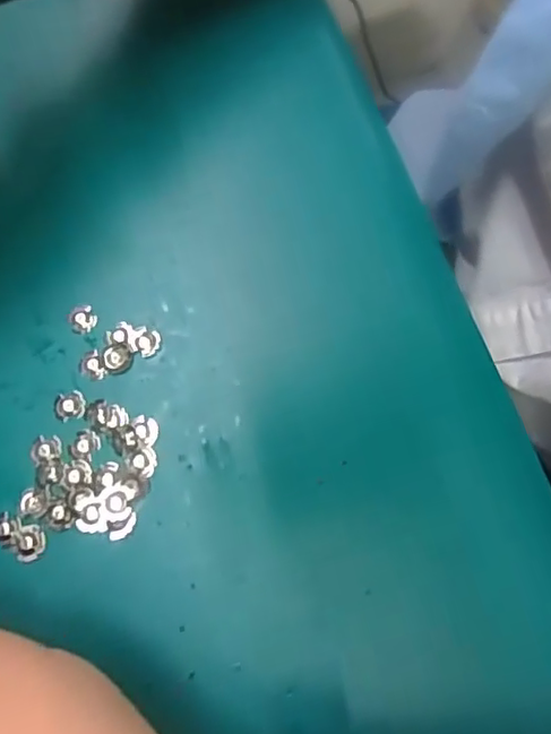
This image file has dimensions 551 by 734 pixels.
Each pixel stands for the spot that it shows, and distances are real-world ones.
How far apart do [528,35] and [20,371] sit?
0.711 ft

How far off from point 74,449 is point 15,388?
0.101ft

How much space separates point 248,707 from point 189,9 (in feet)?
0.861

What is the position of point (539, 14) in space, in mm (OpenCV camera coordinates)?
(92, -123, 203)

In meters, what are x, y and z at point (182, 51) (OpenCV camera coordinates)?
(-0.043, -0.145, 0.276)

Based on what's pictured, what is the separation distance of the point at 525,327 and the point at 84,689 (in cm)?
23.2

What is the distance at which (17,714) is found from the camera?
16.1 cm

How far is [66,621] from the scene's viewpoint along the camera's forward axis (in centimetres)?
21.4

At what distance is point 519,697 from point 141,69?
0.919 ft

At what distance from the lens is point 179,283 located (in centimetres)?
24.8

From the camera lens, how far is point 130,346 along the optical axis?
0.233 meters

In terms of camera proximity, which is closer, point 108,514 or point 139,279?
point 108,514

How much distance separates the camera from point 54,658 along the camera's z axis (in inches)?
6.87

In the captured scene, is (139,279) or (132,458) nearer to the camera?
(132,458)

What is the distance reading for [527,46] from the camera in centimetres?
21.2

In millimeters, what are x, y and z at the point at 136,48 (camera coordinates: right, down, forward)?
(-63, -144, 272)

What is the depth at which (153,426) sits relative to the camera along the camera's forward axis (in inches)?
8.98

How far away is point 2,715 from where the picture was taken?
16.1 centimetres

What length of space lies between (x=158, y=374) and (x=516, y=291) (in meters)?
0.176

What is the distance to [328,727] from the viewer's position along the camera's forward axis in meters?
0.208
